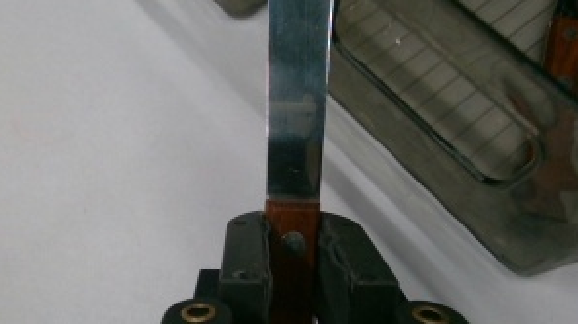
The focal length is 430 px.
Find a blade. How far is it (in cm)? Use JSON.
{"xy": [291, 151], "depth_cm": 8.3}
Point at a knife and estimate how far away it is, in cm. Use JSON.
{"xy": [295, 28], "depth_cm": 7.7}
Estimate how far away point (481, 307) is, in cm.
15.8
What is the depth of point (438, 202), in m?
0.174
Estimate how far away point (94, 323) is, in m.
0.164
